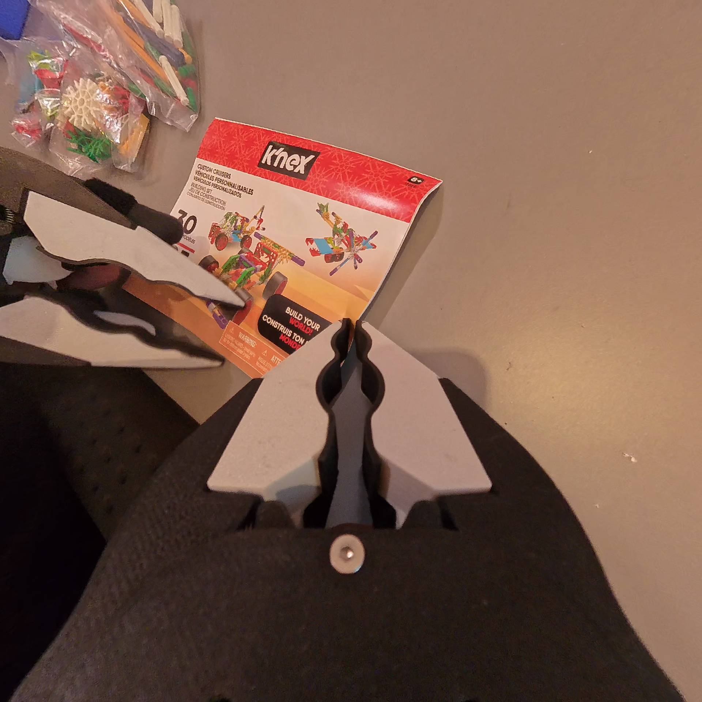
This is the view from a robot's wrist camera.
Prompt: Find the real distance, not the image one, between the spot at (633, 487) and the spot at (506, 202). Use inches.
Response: Close to 4.9 in.

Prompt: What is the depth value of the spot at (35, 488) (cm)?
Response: Close to 19.9 cm.

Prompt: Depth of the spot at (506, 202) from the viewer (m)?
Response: It's roughly 0.133 m from the lens.

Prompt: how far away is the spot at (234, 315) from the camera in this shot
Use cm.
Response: Approximately 19.2 cm.

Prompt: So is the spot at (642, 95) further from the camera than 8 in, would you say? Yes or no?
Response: no

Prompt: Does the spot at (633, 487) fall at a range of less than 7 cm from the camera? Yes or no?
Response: no

